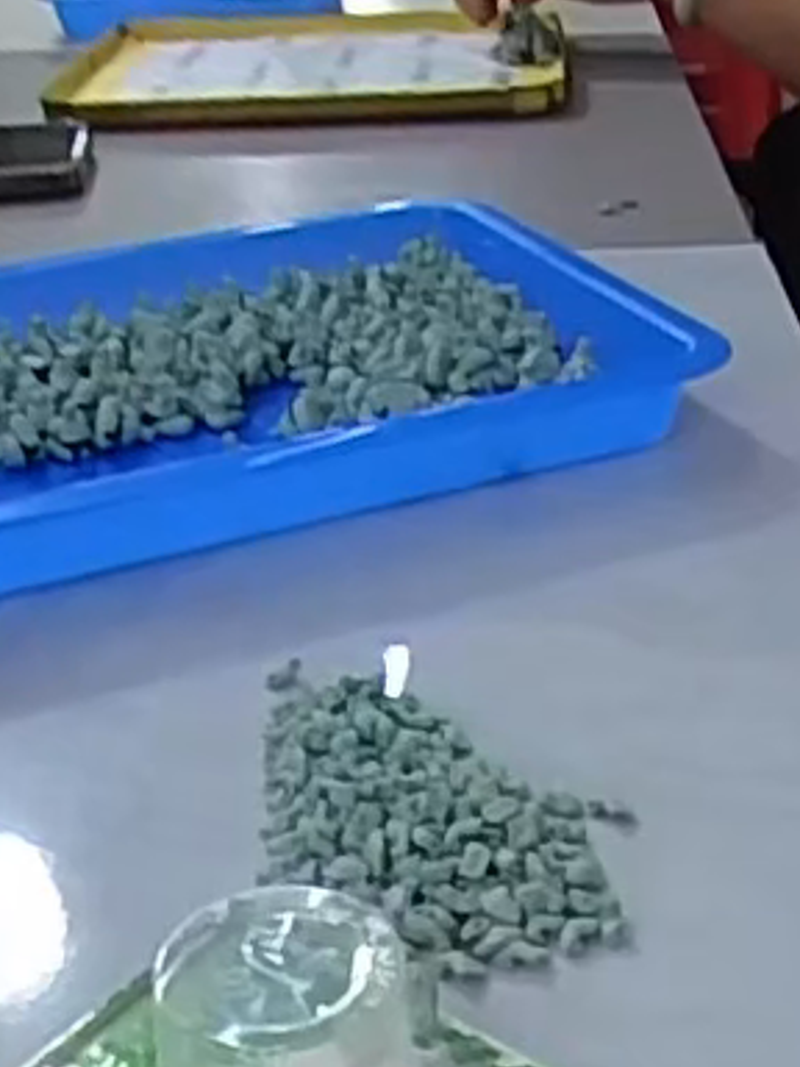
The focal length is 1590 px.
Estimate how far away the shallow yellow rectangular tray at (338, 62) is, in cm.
80.3
